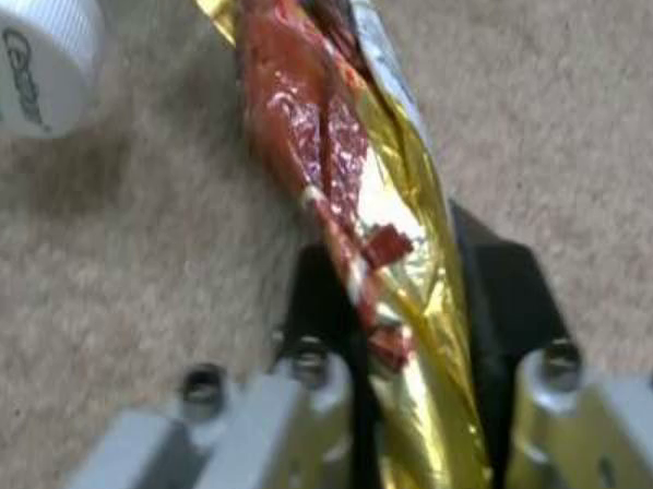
measured depth of the spot at 460,3: 19 centimetres.
measured depth of the spot at 316,323: 10 centimetres.
measured depth of the spot at 260,333: 13 centimetres.
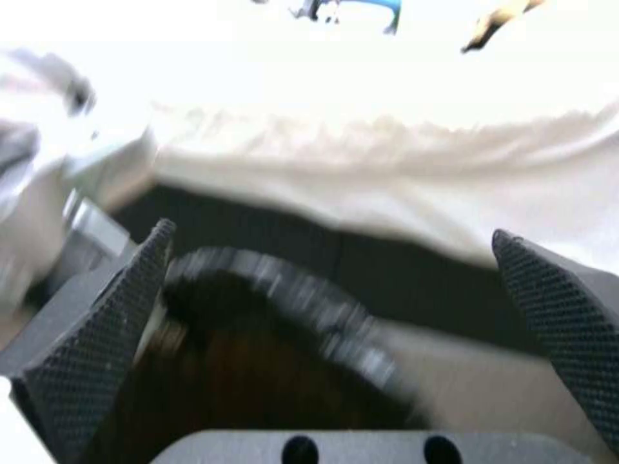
measured depth of the spot at 483,267: 55 centimetres.
measured depth of the spot at 440,114: 45 centimetres.
measured depth of the spot at 311,212: 53 centimetres.
